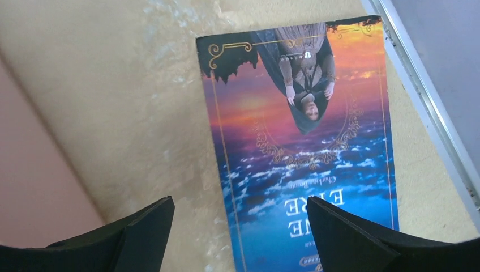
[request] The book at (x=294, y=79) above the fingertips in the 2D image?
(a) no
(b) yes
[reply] (b) yes
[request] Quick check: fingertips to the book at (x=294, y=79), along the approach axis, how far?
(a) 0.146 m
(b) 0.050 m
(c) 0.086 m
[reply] (c) 0.086 m
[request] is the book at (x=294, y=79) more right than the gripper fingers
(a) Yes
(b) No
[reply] (a) Yes
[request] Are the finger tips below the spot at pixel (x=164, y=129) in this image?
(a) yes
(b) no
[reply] (a) yes
